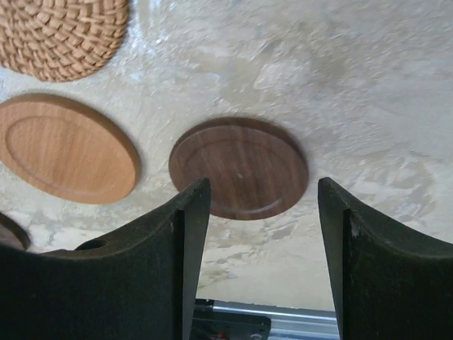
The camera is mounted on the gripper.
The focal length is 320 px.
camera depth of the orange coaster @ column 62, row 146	20 cm.
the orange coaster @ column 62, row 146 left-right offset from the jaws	12 cm to the left.
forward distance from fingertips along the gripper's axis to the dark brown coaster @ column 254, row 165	4 cm.
